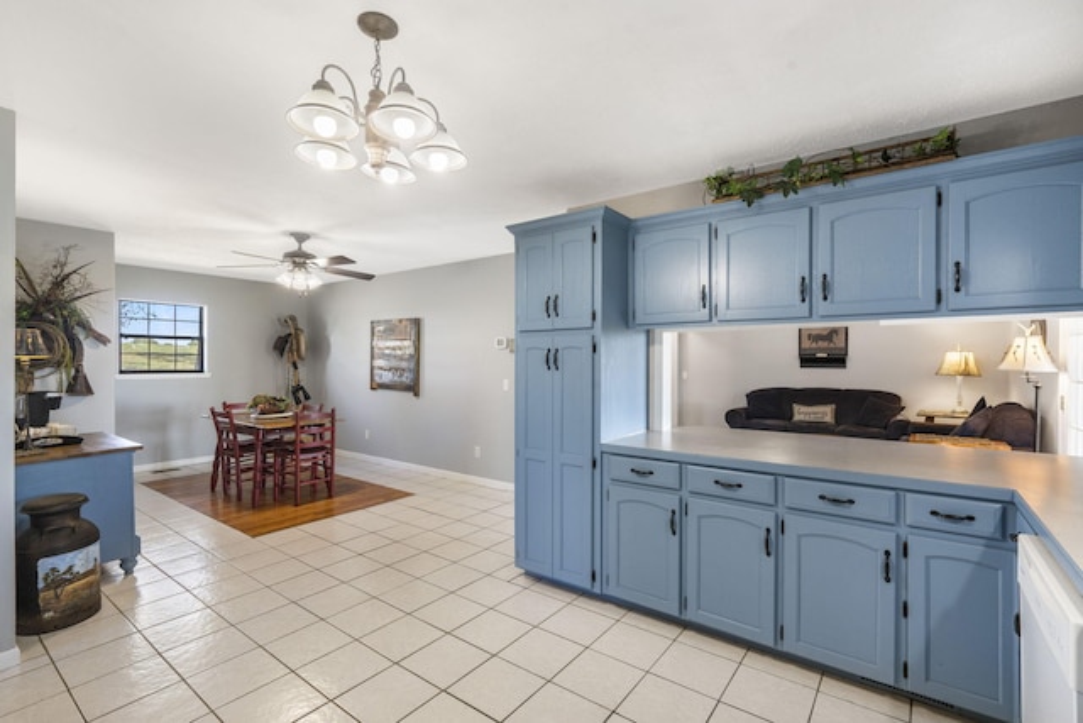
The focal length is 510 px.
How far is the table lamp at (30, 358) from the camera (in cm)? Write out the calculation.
Endpoints: (27, 327), (27, 393)
Real size ≈ 38.6 cm
Size in the image = 393 − 327 = 66 px
Depth = focal length × real size / size in the image = 510 × 38.6 / 66 = 298.3 cm
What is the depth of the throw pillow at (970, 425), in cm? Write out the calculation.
Endpoints: (958, 436), (990, 407)
Real size ≈ 34.2 cm
Size in the image = √((990 − 958)² + (436 − 407)²) = 43 px
Depth = focal length × real size / size in the image = 510 × 34.2 / 43 = 405.6 cm
